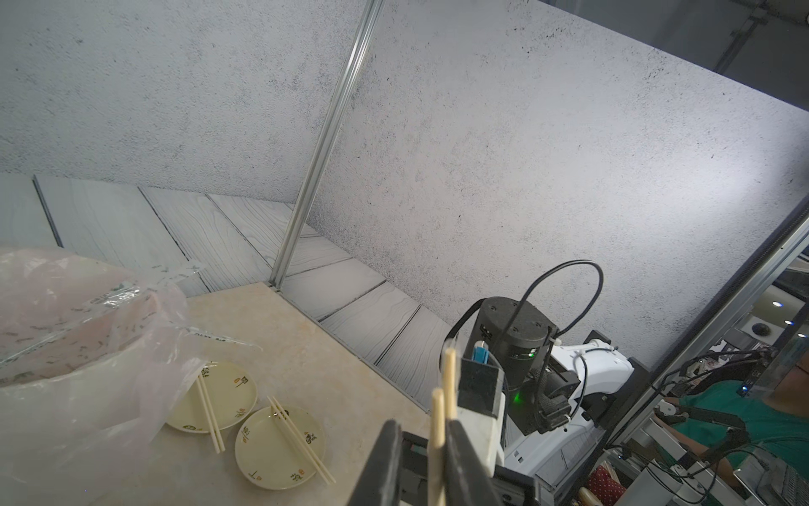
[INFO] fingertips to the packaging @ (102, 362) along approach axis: 122 mm.
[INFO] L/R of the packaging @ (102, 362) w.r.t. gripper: Left.
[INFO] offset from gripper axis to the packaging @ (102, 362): Left: 271 mm, down: 90 mm.
